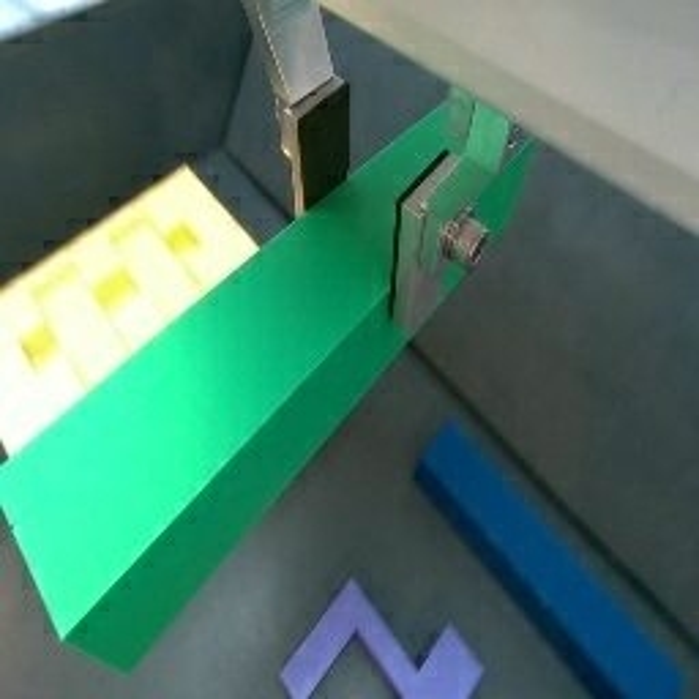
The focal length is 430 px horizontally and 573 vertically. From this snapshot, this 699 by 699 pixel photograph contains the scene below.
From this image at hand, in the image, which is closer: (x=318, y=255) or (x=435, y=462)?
(x=318, y=255)

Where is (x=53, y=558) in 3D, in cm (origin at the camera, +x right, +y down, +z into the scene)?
(-6.7, 3.7, 9.8)

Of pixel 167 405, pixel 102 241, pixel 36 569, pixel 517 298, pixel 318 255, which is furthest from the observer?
pixel 102 241

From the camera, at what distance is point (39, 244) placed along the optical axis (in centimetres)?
43.6

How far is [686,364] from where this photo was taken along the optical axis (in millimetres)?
311

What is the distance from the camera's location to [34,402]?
0.320 meters

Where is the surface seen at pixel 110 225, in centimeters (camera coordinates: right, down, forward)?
(-22.0, -8.9, 40.3)

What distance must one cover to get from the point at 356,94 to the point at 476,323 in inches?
8.49

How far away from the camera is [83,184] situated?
0.440 m

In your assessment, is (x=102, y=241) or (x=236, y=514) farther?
(x=102, y=241)

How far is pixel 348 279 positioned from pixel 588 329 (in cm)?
28.0

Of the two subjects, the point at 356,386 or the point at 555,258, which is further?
the point at 555,258

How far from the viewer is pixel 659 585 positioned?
12.97 inches

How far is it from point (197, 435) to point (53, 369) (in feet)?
0.948

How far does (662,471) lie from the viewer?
1.059 ft

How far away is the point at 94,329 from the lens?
352 millimetres

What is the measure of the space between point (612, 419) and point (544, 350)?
65 mm

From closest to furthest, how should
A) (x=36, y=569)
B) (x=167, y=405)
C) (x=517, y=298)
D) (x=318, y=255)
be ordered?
(x=36, y=569) < (x=167, y=405) < (x=318, y=255) < (x=517, y=298)

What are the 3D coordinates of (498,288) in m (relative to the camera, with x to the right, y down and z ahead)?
(0.139, -0.041, 0.378)

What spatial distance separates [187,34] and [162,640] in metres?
0.439

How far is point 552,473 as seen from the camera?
1.193 ft

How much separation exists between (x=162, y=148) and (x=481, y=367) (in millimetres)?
394

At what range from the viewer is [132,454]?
11.1 centimetres
